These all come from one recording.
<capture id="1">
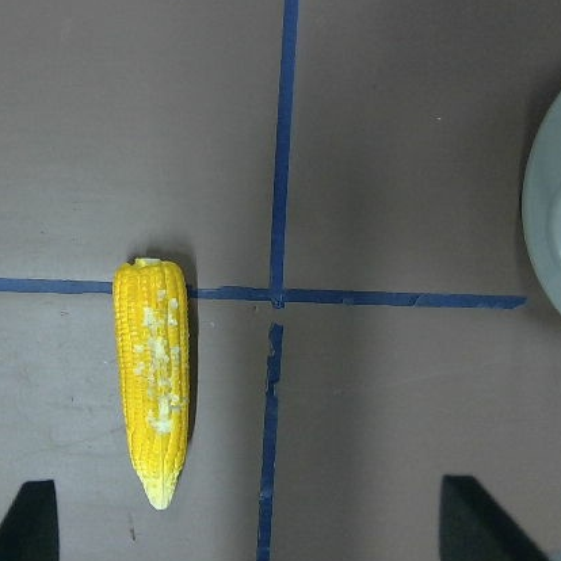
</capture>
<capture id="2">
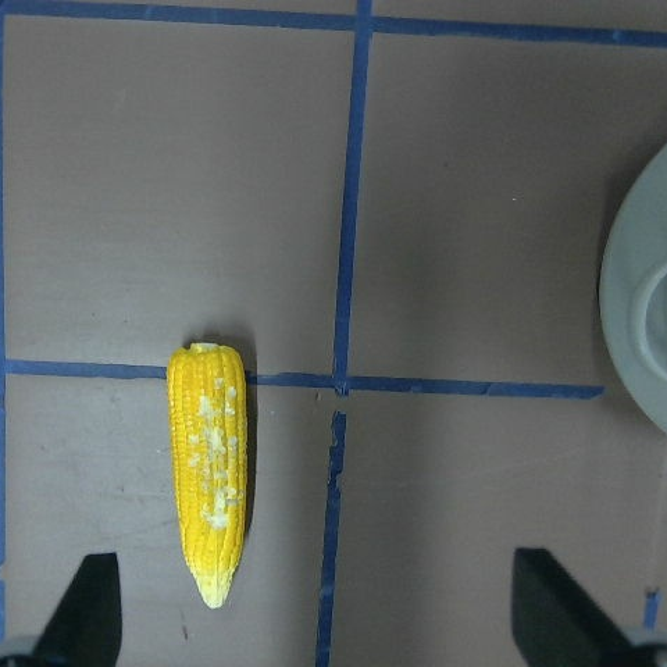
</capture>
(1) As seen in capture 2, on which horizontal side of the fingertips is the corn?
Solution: left
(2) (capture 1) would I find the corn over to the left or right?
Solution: left
